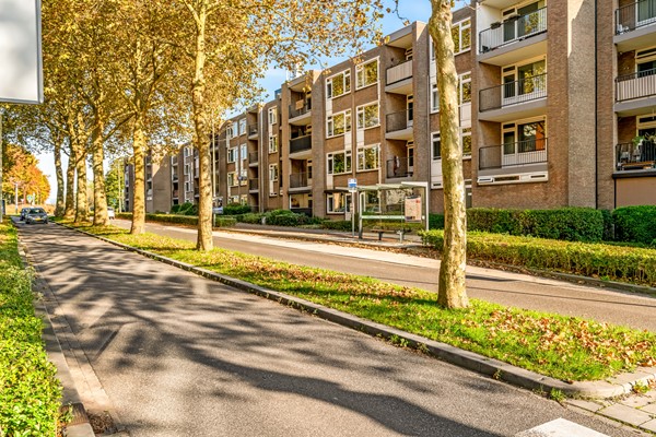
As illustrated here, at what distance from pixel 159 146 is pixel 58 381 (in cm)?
2834

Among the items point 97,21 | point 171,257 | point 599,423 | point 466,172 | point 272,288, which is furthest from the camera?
point 466,172

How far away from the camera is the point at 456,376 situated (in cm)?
528

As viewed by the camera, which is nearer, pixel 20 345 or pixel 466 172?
pixel 20 345

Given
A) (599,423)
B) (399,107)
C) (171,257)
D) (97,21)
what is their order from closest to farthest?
(599,423) < (171,257) < (97,21) < (399,107)

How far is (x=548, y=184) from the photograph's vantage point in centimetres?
2111

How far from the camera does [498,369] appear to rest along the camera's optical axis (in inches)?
207

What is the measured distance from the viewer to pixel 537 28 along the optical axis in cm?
2230

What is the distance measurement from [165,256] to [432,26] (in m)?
11.1

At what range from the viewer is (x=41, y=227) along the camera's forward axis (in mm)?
35031

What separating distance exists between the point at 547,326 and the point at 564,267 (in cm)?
709

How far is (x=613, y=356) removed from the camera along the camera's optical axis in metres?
5.54

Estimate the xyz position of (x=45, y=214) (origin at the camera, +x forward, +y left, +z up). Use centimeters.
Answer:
(4372, 2501, 34)

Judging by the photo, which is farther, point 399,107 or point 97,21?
point 399,107

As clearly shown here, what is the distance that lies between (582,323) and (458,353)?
242 centimetres

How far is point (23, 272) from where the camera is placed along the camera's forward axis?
30.3 ft

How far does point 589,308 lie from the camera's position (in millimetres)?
9055

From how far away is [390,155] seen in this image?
104 ft

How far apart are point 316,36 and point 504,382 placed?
1406 centimetres

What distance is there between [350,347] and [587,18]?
2093 cm

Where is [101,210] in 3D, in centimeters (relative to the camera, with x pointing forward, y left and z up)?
(3073, 1412, 51)

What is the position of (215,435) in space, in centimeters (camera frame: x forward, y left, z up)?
(395, 90, -174)

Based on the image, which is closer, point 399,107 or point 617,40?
point 617,40
